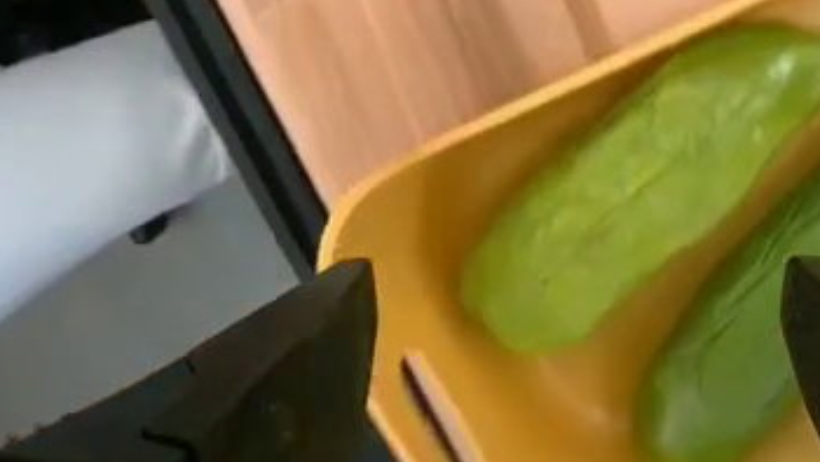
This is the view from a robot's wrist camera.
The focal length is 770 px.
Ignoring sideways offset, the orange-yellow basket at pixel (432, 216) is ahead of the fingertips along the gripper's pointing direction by 4.3 inches.
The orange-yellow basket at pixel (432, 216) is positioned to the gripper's left.
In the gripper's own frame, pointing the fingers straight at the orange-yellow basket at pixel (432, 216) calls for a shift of 1.3 inches to the left and 1.5 inches down.
